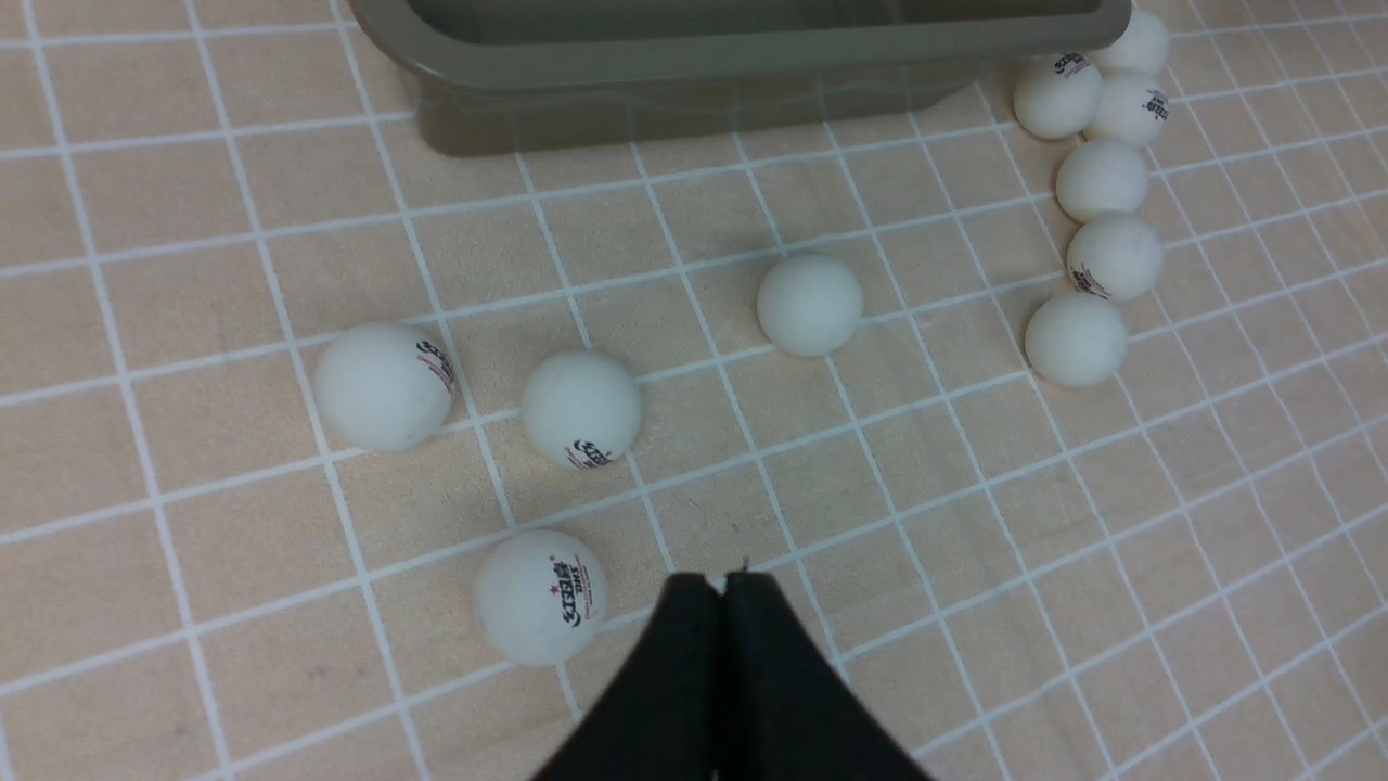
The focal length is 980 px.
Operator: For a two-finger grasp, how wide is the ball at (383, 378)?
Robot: Around 4.0 cm.
